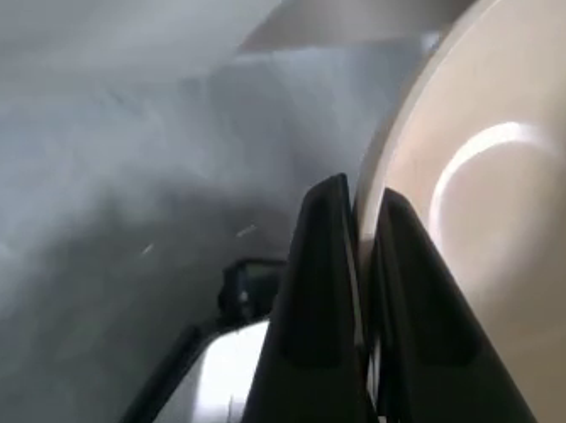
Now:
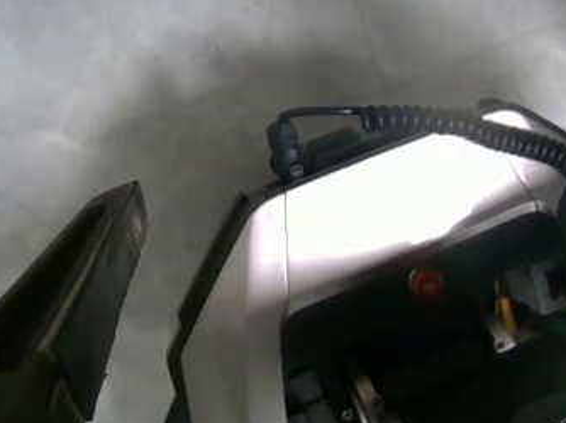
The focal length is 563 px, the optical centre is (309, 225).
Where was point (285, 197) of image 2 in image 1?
[236, 335]
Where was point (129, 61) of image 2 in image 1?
[86, 187]
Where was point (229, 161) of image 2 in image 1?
[164, 289]
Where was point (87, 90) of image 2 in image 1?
[39, 207]
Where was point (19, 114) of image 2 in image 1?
out of view
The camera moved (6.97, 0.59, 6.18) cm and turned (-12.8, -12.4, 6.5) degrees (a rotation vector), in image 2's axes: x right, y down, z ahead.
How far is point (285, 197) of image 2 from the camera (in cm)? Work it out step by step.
In image 1: (236, 335)
Lens distortion: small
Corrected for the turn = (236, 335) rotated by (12.8, 12.4, -6.5) degrees = (364, 208)
Disparity in x = 364 - 285 = 79 px
Pixels from centre = 364 - 309 = 55 px
Depth = (focal length · move right - pixels from centre · move ahead) / disparity = (563 · 6.97 - 55 · 6.18) / 79 = (3924.11 - 339.9) / 79 = 3584.21 / 79 = 45.4 cm
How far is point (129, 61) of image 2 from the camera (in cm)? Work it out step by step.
In image 1: (86, 187)
Lens distortion: small
Corrected for the turn = (86, 187) rotated by (12.8, 12.4, -6.5) degrees = (203, 81)
Disparity in x = 203 - 129 = 74 px
Pixels from centre = 203 - 309 = -106 px
Depth = (focal length · move right - pixels from centre · move ahead) / disparity = (563 · 6.97 - (-106) · 6.18) / 74 = (3924.11 - (-655.08)) / 74 = 4579.19 / 74 = 61.9 cm
